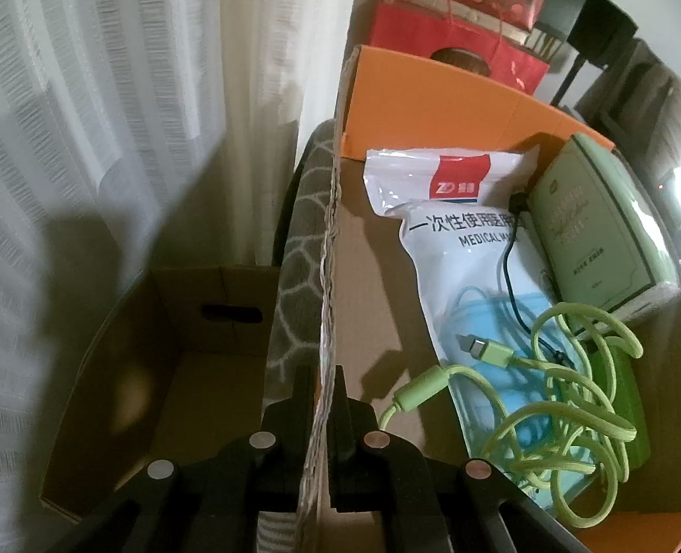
measured depth of point <459, 216>: 20.1 centimetres
farther target (point <409, 345>, point <408, 108>): point <408, 108>
point-to-point distance point <459, 216>–the orange box at <432, 106>: 8.1 centimetres
point <378, 265> distance from viewpoint: 20.1 centimetres
the orange box at <432, 106> depth: 20.2 centimetres
